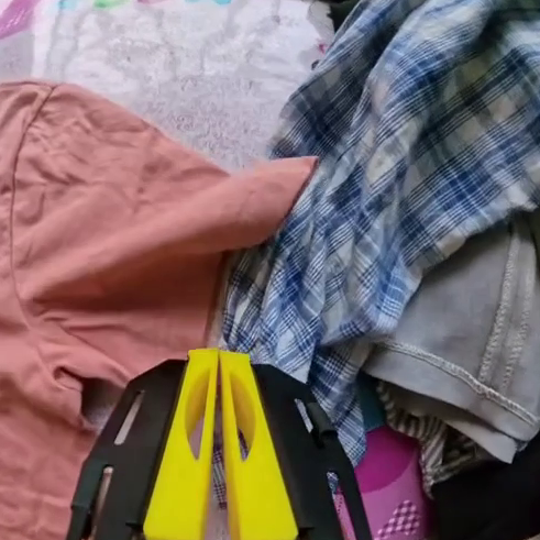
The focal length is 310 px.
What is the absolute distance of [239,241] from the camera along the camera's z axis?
164mm

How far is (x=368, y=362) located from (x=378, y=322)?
0.112 ft

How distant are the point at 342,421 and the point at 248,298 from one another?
0.317 feet

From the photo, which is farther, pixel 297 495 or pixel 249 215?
pixel 249 215

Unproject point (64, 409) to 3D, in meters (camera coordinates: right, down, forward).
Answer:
(-0.123, 0.078, 0.143)

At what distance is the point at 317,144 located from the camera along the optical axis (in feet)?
0.639

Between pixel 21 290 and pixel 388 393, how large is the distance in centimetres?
24.4

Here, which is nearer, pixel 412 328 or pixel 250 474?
pixel 250 474

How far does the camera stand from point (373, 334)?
0.489 feet

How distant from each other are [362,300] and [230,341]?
0.074 metres

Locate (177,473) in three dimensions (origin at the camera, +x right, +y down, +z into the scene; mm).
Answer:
(-20, 46, 58)

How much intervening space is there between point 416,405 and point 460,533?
115 mm

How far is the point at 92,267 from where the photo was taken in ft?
0.506

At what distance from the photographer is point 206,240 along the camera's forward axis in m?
0.159

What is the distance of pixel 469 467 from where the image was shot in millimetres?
174

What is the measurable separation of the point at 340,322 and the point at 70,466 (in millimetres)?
186

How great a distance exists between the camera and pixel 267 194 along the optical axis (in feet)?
0.523

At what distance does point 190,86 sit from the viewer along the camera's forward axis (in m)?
0.207

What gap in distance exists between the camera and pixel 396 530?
180 mm

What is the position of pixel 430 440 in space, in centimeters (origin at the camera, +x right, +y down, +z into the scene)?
(11.8, 11.0, 18.1)

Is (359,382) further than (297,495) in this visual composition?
Yes
